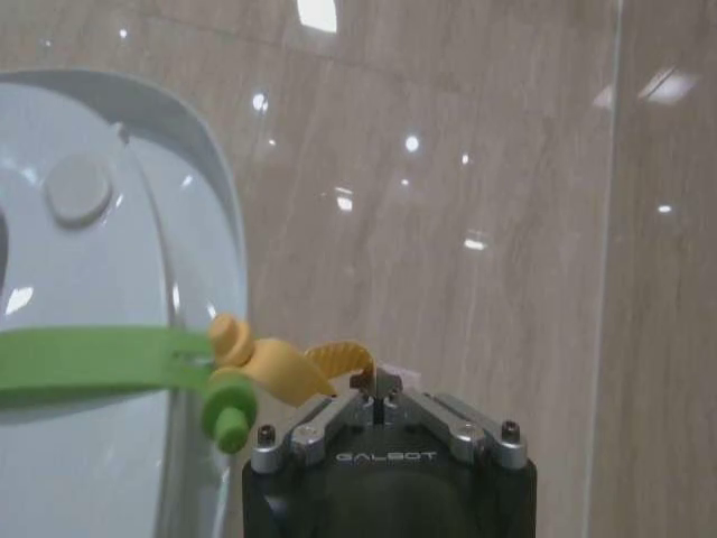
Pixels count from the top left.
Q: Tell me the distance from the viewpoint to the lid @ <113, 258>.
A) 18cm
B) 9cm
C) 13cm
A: A
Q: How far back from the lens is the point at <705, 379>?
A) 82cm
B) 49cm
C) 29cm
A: C
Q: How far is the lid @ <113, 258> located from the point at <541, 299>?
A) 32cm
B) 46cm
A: B
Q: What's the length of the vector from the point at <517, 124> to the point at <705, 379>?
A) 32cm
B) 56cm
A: A
